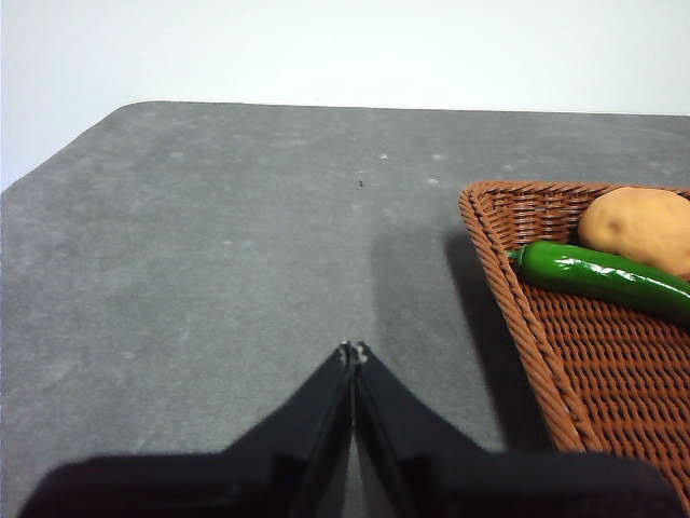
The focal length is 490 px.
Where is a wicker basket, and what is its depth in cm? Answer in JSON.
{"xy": [607, 366], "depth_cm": 28.2}
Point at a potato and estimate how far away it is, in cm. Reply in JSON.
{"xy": [636, 223], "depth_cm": 31.8}
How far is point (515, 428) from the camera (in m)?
0.258
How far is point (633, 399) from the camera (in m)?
0.262
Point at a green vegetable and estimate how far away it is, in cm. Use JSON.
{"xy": [568, 269], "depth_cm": 32.5}
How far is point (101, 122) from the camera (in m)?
0.654
